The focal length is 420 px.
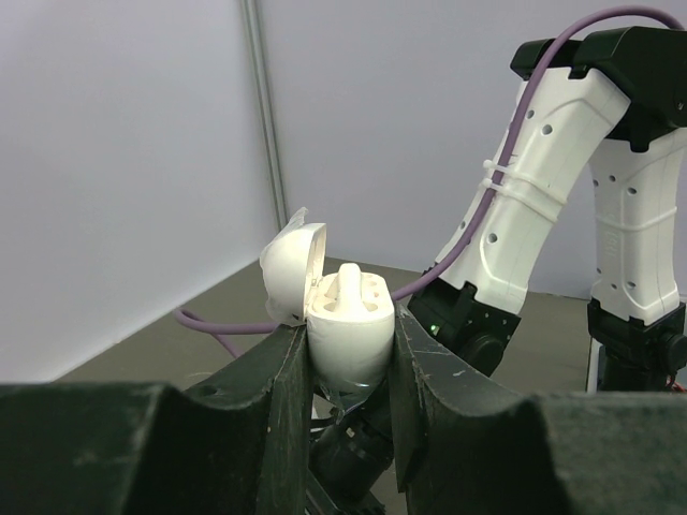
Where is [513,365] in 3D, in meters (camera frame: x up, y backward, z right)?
(-0.152, -0.593, 0.234)

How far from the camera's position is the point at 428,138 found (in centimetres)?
83.1

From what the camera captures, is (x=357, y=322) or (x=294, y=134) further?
(x=294, y=134)

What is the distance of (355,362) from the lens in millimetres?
107

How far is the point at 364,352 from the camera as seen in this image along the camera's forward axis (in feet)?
0.349

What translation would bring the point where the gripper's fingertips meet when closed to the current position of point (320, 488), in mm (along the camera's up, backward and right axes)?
(-154, -163, -22)

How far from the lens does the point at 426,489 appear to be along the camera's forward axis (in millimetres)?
67

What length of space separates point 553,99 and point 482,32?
1.675ft

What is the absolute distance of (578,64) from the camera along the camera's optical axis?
0.284 meters

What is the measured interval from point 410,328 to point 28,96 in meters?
0.711

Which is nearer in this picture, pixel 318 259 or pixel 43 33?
pixel 318 259

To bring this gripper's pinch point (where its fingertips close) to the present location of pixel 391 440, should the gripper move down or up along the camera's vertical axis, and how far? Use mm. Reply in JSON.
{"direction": "down", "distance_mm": 121}

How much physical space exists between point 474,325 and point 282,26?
0.838m

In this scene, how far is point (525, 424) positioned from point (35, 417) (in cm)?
4.0

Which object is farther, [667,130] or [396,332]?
[667,130]

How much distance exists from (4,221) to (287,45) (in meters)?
0.631

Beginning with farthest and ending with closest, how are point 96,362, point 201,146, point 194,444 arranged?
point 201,146 → point 96,362 → point 194,444

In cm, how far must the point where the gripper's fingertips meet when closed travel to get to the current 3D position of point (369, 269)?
77.1

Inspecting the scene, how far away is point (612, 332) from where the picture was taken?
452mm

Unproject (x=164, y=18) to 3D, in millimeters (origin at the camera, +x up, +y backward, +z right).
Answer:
(431, -745, -331)

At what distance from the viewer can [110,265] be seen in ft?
2.383

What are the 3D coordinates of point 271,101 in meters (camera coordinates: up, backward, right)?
(0.369, -0.983, -0.183)

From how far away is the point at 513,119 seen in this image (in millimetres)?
317

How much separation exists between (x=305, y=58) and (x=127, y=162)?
16.94 inches

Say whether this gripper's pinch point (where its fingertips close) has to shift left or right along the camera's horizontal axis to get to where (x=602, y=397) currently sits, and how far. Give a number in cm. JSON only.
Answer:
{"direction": "right", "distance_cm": 2.0}

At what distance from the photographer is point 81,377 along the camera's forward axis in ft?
2.118

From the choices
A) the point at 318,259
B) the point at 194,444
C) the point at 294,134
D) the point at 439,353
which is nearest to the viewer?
the point at 194,444
